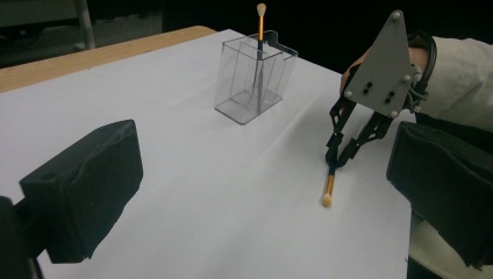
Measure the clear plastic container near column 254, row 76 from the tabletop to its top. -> It stands 102 mm high.
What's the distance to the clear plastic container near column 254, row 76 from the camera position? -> Somewhere near 322 mm.
